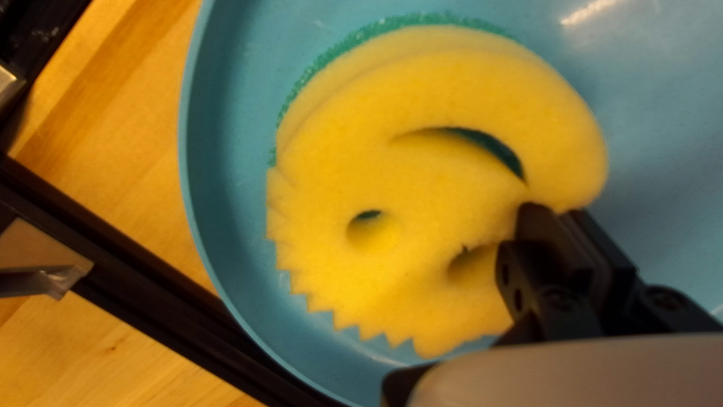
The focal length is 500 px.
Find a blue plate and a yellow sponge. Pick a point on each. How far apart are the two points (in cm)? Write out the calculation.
Blue plate: at (681, 63), depth ~ 15.4 cm
Yellow sponge: at (396, 197), depth ~ 14.6 cm
Offset in the image plane ~ 9.9 cm
Depth offset = 15.4 - 14.6 = 0.8 cm
Distance = sqrt(offset in the image plane**2 + depth offset**2) = sqrt(9.9**2 + 0.8**2) = 9.9 cm
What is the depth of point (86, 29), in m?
0.14
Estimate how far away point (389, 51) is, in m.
0.13
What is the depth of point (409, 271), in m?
0.16
